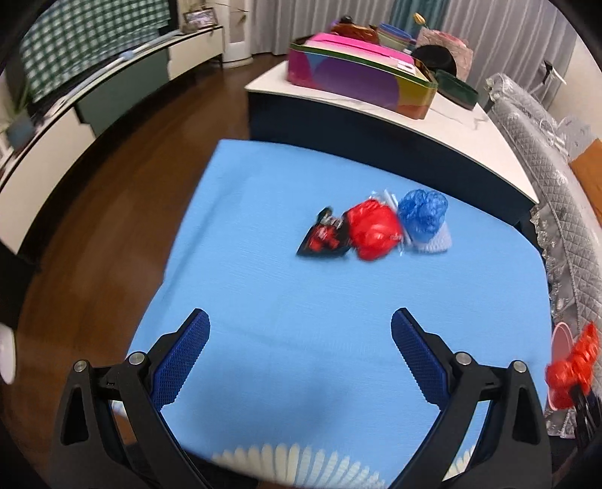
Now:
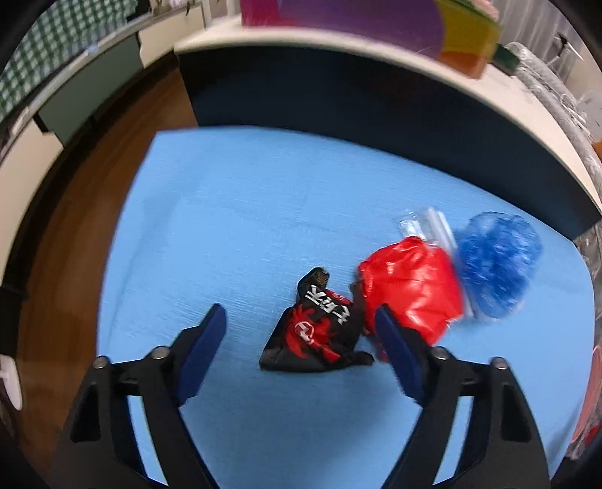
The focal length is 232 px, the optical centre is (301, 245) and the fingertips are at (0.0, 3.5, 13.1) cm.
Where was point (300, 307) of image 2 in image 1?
[318, 225]
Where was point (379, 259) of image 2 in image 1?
[356, 207]
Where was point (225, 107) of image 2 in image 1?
[272, 130]
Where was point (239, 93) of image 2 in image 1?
[283, 123]
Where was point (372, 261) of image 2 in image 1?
[353, 209]
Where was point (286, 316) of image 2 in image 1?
[311, 230]
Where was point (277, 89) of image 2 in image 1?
[306, 124]
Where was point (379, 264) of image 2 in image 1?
[356, 209]
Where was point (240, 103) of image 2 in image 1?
[283, 129]
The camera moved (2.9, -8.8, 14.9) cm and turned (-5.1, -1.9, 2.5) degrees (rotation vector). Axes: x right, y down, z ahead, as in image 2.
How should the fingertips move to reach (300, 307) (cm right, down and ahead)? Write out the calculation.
Match in image 1: (318, 225)
Lens distortion: small
With the camera's turn undone = (318, 225) rotated by (5.1, 1.9, -2.5) degrees = (325, 203)
Parallax in y = 203 - 307 = -104 px
Pixels from centre = 203 - 245 = -42 px
Depth = (focal length × move down - pixels from centre × move ahead) / parallax = (232 × (-8.8) - (-42) × 14.9) / (-104) = (-2041.6 - (-625.8)) / (-104) = -1415.8 / (-104) = 13.6 cm
Right of the camera = (x - centre x) × depth / focal length = (300 - 301) × 13.6 / 232 = -0.1 cm
Down from the camera = (y - centre y) × depth / focal length = (307 - 245) × 13.6 / 232 = 3.6 cm
From the fingertips = (right, down, depth) - fingertips = (-0.1, 3.6, 13.6) - (0.0, 3.5, 13.1) = (-0.1, 0.1, 0.5) cm
Between the fingers? yes
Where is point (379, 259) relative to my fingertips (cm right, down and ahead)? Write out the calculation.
Match in image 1: (356, 207)
Lens distortion: small
With the camera's turn undone = (356, 207) rotated by (5.1, 1.9, -2.5) degrees = (363, 182)
Parallax in y = 182 - 259 = -77 px
Pixels from centre = 182 - 245 = -63 px
Depth = (focal length × move down - pixels from centre × move ahead) / parallax = (232 × (-8.8) - (-63) × 14.9) / (-77) = (-2041.6 - (-938.7)) / (-77) = -1102.9 / (-77) = 14.3 cm
Right of the camera ≈ 5.0 cm
Down from the camera ≈ 0.9 cm
From the fingertips = (right, down, depth) - fingertips = (5.0, 0.9, 14.3) - (0.0, 3.5, 13.1) = (5.0, -2.6, 1.2) cm
Between the fingers? no
